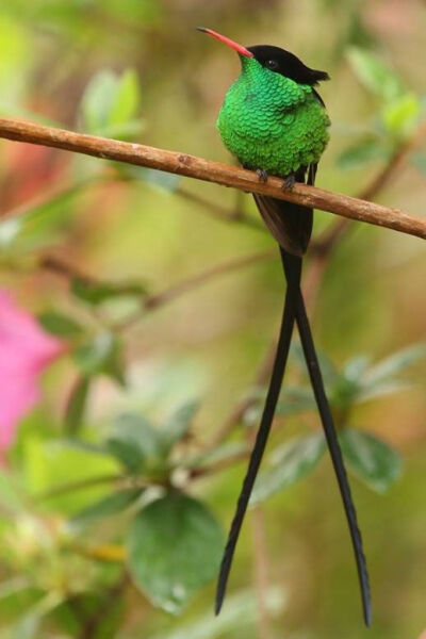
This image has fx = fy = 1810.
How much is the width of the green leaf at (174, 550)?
1.5 inches

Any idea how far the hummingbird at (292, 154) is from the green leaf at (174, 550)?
That's roughly 6.9 inches.

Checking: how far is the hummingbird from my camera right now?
Estimated at 25.5 inches.

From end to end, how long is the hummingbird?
Probably 8.2 inches.

